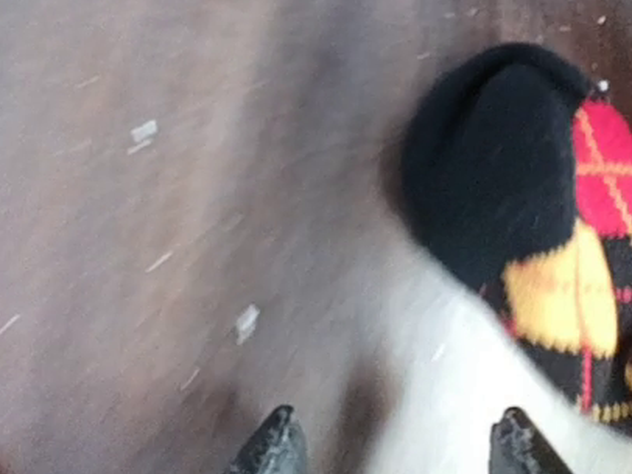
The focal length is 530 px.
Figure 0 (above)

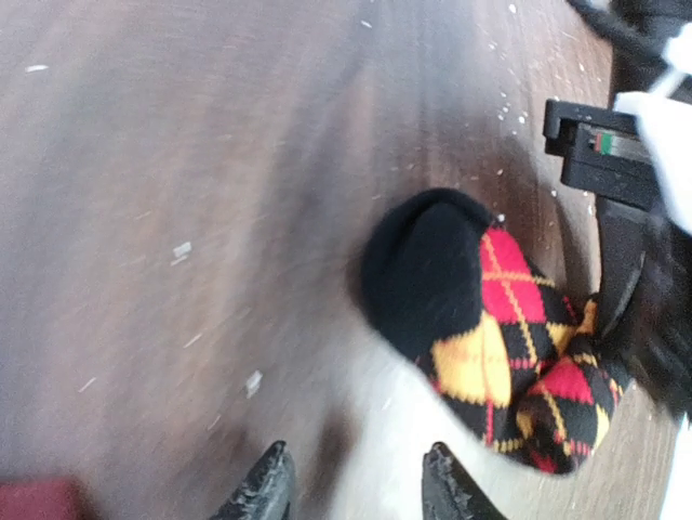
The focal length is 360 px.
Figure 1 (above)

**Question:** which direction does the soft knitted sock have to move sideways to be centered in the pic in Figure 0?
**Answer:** Left

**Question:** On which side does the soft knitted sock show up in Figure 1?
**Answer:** Right

